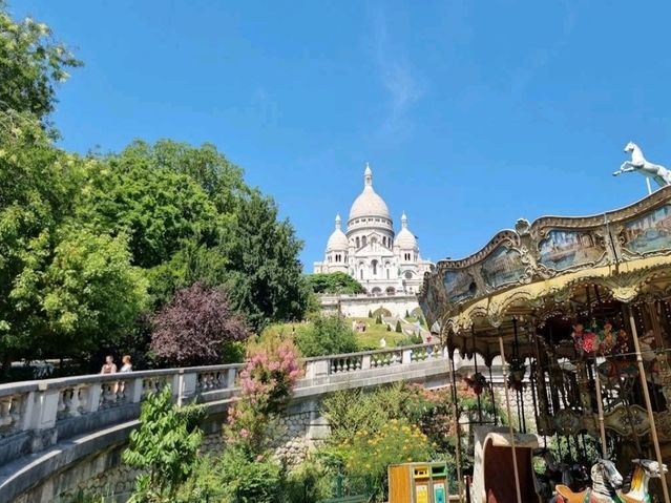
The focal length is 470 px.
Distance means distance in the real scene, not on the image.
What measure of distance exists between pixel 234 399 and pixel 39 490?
6063 millimetres

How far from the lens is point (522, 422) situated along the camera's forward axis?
1110 centimetres

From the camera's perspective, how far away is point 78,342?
14084 millimetres

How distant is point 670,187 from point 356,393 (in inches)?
441

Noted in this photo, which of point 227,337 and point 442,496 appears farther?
point 227,337

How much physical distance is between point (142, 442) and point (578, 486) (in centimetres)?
658

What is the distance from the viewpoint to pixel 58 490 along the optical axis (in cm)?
607

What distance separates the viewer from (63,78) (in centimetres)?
1635

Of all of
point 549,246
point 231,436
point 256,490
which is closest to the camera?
point 549,246

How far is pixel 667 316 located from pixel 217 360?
537 inches

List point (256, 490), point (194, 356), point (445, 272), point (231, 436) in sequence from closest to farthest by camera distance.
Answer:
point (445, 272) → point (256, 490) → point (231, 436) → point (194, 356)

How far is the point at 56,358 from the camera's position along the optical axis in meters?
17.0

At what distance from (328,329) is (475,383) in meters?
12.2

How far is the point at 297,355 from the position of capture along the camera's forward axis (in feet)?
39.9

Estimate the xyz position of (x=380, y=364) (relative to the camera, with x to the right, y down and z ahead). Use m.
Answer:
(1.49, 3.74, 15.57)

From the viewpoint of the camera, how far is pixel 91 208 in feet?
74.3

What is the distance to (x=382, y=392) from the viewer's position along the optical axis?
1434 cm

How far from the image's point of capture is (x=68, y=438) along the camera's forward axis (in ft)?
21.8

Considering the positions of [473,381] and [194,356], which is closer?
[473,381]

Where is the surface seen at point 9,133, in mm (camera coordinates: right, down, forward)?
(-8340, -3011, 12099)

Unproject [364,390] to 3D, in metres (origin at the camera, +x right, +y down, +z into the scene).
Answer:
(0.91, 4.28, 14.60)

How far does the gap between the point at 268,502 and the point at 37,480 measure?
4.78m

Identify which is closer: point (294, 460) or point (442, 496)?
point (442, 496)
